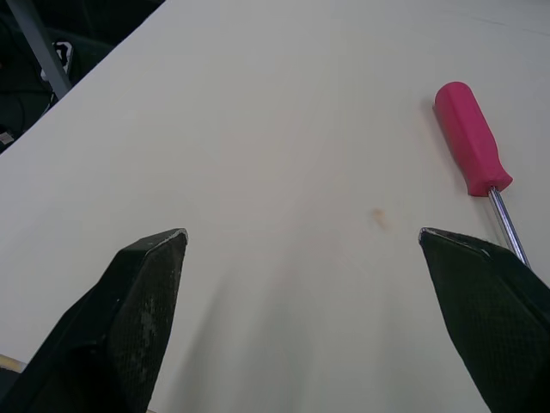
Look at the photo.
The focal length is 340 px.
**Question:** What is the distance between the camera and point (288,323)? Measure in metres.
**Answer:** 0.144 metres.

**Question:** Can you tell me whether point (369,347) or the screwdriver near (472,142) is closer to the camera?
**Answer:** Point (369,347).

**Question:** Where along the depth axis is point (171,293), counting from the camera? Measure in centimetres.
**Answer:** 8.7 centimetres.

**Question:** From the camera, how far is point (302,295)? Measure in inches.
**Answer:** 6.0 inches.

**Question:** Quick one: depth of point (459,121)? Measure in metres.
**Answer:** 0.209 metres.

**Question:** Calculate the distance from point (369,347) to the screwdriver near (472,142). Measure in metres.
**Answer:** 0.138 metres.

